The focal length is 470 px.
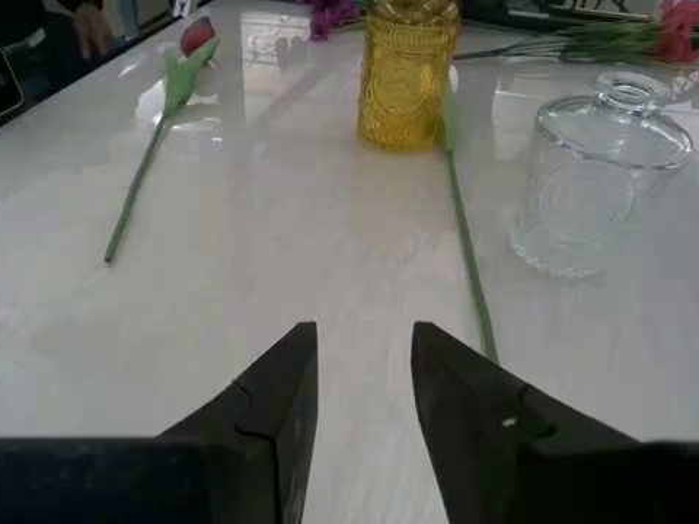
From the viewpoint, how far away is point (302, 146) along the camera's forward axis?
1.129ft

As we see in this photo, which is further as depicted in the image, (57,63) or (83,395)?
(57,63)

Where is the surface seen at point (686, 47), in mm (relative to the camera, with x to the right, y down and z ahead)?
(367, -235, 536)

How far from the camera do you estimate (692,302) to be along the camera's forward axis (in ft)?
0.865

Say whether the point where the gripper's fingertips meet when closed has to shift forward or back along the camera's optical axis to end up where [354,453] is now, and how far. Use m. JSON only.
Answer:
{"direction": "forward", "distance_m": 0.074}

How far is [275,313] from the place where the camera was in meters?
0.229

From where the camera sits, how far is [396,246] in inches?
10.77

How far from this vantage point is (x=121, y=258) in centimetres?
24.6

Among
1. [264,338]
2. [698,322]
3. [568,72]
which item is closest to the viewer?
[264,338]

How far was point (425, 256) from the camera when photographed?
10.62 inches

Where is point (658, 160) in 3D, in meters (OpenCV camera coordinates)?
(0.146, -0.048, 0.232)

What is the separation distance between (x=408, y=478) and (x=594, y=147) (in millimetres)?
180

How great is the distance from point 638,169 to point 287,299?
17.5 centimetres

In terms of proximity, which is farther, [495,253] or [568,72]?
[568,72]

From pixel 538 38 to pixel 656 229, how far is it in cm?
35.6

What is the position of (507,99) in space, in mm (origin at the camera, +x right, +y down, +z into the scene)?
(142, -147, 435)

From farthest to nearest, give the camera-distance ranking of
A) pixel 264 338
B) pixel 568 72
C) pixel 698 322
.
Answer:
pixel 568 72 → pixel 698 322 → pixel 264 338

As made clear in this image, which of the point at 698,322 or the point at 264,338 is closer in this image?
the point at 264,338

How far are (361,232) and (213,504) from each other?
0.248 meters

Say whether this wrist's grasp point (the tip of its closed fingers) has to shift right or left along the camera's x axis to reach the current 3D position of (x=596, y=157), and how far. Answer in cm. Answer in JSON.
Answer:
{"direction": "right", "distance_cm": 11.0}

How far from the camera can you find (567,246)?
10.25 inches

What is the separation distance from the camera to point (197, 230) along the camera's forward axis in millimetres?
267

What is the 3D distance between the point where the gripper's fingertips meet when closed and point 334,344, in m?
0.113

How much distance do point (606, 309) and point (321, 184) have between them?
181 millimetres

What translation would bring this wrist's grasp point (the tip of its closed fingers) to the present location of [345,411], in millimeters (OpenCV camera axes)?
(-6, 43, 87)

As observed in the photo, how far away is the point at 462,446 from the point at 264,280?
181 mm

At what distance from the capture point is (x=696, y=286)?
0.899 ft
